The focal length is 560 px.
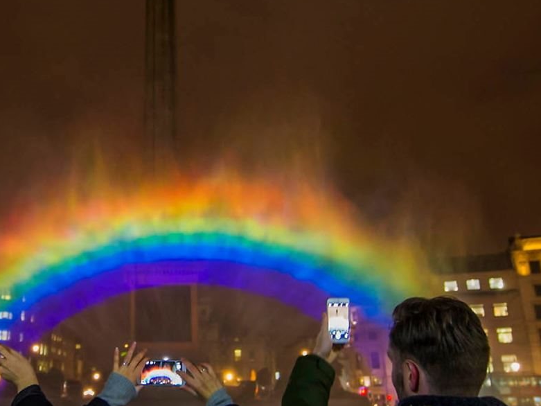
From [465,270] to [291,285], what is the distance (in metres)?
23.0

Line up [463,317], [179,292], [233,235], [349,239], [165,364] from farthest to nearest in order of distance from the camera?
[349,239]
[233,235]
[179,292]
[165,364]
[463,317]

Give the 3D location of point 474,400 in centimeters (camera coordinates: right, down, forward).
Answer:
(83, 83, 239)

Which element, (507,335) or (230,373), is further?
(507,335)

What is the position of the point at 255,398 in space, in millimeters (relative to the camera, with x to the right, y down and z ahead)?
(-902, 11064, 30799)

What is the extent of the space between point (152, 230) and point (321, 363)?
1579 inches

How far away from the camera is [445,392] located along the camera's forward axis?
259 cm

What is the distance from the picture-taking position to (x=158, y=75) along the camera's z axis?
4382 cm

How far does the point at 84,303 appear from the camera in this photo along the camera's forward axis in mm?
61775

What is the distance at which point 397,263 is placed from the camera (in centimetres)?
7480

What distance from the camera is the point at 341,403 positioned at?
27.1 metres

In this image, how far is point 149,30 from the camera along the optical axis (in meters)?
46.8

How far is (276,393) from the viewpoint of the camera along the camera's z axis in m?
32.2

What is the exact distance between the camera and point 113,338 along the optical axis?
44465 mm

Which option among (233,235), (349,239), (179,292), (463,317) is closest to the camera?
(463,317)

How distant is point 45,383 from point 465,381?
116 feet

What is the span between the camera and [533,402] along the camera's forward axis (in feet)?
173

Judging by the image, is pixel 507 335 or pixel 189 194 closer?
pixel 189 194

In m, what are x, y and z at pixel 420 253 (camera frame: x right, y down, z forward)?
(19.55, 7.08, 77.66)

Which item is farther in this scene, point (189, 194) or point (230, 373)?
point (230, 373)

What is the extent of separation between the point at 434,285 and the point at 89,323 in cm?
4464

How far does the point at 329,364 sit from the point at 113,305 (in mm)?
45950

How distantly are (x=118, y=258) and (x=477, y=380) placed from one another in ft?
149
